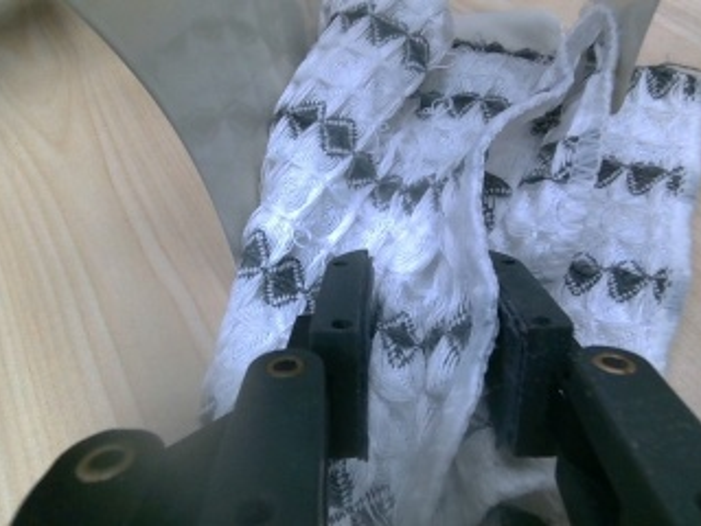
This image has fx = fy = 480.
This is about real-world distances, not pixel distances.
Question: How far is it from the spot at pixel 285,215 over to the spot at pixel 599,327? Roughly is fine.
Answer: 76mm.

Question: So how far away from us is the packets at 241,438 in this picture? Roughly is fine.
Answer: I can't find the packets in this picture.

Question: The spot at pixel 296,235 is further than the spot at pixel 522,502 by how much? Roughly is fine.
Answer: 39mm.

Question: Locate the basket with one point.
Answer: No basket in view, so I can't say.

